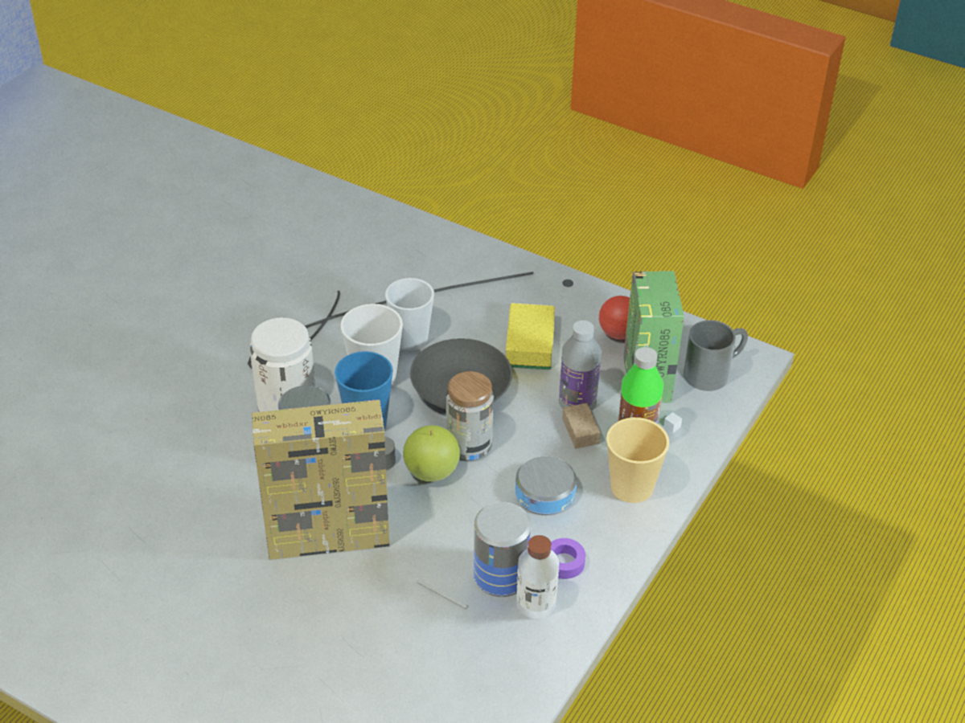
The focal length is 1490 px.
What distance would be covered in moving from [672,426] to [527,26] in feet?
8.836

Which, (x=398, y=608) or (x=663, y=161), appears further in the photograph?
(x=663, y=161)

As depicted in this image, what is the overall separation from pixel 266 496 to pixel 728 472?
1.592m

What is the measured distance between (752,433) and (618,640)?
0.664 meters

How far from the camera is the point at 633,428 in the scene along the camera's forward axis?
2.087m

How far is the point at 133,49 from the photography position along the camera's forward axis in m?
4.499

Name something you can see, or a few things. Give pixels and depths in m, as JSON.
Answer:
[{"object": "bottle", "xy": [537, 578], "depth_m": 1.890}, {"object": "cube", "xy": [672, 422], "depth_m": 2.184}]

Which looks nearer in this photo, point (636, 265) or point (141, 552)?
point (141, 552)

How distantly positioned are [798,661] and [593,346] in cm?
109.5

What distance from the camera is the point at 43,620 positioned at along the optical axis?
6.351 ft

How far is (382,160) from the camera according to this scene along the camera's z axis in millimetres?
4108

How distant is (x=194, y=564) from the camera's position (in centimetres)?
200.6

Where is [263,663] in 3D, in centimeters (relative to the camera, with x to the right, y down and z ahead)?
(-27.8, 38.4, 189.2)

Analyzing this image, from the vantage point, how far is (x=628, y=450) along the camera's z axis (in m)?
2.109

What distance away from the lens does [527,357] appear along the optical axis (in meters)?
2.272

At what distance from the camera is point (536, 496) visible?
80.93 inches

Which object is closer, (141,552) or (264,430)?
(264,430)

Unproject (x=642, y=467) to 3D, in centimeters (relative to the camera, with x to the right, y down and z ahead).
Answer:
(21.8, 14.5, 202.7)
